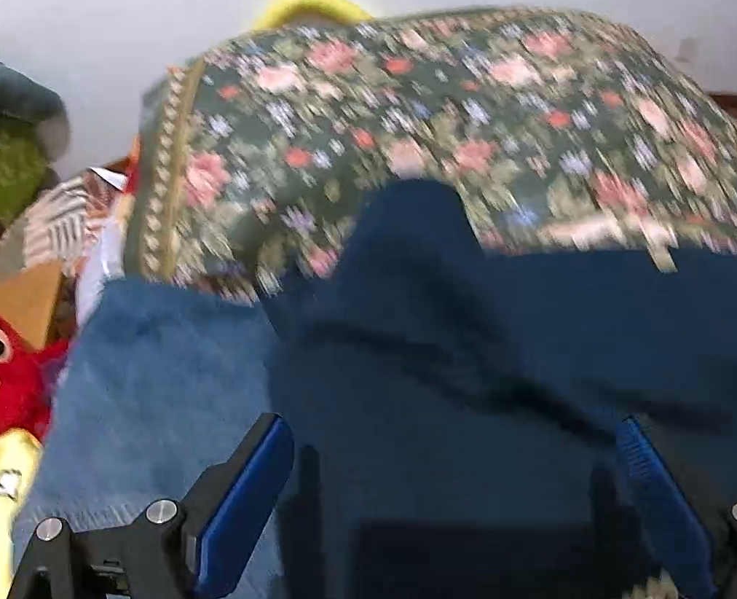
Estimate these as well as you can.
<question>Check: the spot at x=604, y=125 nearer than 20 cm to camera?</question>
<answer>no</answer>
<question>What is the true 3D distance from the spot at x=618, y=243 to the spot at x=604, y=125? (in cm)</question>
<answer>16.3 cm</answer>
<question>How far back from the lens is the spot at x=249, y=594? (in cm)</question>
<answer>14.6 cm</answer>
